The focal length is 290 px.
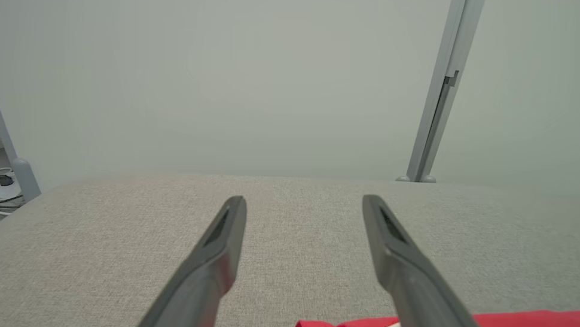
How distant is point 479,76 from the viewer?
642 millimetres

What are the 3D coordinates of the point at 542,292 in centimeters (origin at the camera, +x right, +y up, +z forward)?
(22.3, -11.4, 22.9)

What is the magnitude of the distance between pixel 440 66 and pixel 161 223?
0.63m

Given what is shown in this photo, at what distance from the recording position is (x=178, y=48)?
629 mm

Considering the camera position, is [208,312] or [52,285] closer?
[208,312]

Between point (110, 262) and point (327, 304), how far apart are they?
0.20 metres

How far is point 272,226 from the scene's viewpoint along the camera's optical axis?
315mm

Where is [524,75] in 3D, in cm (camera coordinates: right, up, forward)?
(53.9, 20.4, 63.3)

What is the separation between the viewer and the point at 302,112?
2.233 ft

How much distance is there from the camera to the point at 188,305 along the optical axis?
64 millimetres

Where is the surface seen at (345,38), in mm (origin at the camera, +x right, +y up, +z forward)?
(116, 261, 615)

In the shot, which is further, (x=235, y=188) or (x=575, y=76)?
(x=575, y=76)

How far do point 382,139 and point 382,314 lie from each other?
1.783 ft

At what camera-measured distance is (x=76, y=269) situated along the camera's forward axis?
10.10 inches

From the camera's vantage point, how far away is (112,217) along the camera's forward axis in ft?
1.09

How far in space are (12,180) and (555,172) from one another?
178.4 cm

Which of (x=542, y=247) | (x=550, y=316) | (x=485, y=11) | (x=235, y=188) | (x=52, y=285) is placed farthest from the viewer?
(x=485, y=11)

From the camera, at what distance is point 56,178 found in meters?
0.76

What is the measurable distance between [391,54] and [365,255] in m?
0.50

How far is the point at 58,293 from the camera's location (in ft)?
0.77

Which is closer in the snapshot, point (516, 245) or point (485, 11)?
point (516, 245)

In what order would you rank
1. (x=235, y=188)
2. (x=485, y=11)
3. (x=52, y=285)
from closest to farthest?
(x=52, y=285), (x=235, y=188), (x=485, y=11)

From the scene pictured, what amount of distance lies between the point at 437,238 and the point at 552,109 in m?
0.64
